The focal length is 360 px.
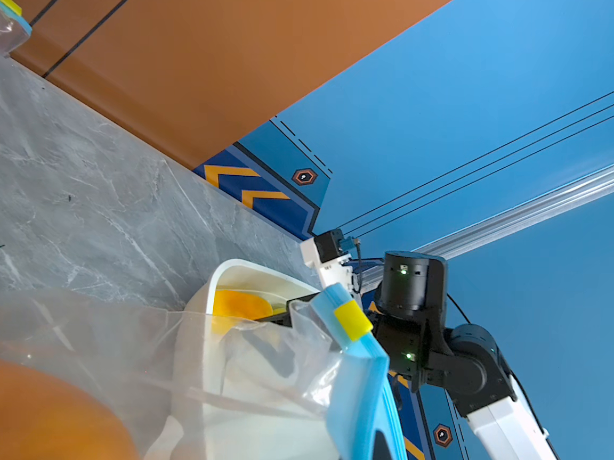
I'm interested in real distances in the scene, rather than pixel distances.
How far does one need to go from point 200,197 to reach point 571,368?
802 mm

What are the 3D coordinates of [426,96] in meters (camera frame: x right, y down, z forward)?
(0.189, -0.195, 0.545)

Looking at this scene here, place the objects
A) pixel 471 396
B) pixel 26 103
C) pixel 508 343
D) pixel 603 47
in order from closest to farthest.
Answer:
pixel 471 396 < pixel 26 103 < pixel 603 47 < pixel 508 343

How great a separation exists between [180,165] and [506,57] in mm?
510

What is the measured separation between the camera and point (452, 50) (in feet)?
1.580

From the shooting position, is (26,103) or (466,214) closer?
(26,103)

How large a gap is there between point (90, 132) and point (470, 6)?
485mm

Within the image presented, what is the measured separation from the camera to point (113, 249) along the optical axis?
1.442 ft

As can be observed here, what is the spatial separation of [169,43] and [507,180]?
2.178ft

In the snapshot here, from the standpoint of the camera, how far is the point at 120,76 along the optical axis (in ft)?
1.611

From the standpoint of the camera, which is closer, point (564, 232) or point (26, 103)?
point (26, 103)

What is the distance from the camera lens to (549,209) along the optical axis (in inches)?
31.10

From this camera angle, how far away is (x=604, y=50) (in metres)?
0.489

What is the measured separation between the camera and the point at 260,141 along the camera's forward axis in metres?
0.593

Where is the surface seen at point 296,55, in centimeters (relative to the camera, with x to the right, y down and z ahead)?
(-1.0, -20.8, 47.6)

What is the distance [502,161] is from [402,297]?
18.89 inches

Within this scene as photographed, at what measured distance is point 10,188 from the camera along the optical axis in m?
0.382

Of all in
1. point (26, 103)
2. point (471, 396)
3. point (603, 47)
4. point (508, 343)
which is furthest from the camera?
point (508, 343)

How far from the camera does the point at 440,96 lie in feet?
1.782

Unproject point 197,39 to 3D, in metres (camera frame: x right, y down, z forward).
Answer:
(-0.122, -0.207, 0.456)

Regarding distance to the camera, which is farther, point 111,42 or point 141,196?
point 141,196

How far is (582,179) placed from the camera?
74.9cm

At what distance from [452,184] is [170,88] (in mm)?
538
